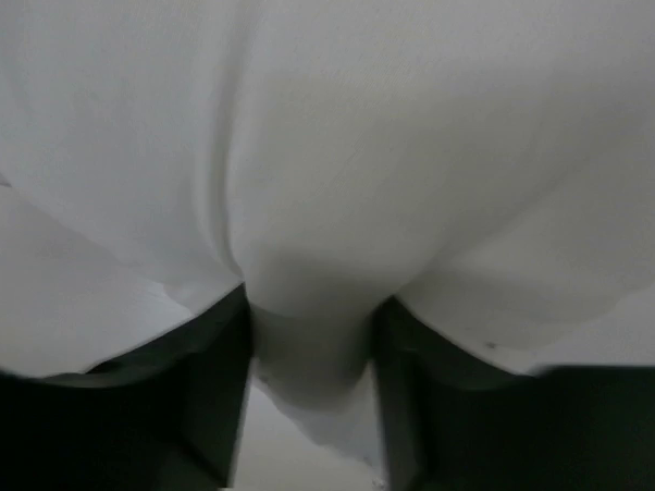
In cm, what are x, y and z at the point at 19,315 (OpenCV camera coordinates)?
(-23.0, 5.2, 31.7)

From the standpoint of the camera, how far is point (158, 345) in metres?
0.091

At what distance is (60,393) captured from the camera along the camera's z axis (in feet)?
0.143

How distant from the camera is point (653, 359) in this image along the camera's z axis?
0.268 meters

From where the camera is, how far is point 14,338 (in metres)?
0.322

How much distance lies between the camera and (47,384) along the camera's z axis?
42 mm

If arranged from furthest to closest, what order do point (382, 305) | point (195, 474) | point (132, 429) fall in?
point (382, 305) → point (195, 474) → point (132, 429)

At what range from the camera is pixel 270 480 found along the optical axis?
325mm

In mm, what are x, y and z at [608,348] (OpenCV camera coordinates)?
(177, 65, 268)

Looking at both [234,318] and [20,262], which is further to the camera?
[20,262]

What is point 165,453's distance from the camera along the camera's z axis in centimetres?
7.1

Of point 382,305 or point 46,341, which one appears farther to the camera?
point 46,341

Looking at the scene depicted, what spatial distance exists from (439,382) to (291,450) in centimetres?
28.7

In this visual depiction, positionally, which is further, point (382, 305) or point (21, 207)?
point (21, 207)

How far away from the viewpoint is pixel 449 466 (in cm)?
6.1

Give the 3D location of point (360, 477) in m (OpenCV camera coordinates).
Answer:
(0.024, 0.169, 0.314)

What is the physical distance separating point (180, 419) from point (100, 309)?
10.59 inches

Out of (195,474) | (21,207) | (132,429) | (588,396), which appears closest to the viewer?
(588,396)

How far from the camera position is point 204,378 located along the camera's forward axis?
0.090 metres

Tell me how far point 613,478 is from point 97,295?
332 mm

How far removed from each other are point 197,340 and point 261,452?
265 millimetres

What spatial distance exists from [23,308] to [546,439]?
372 millimetres
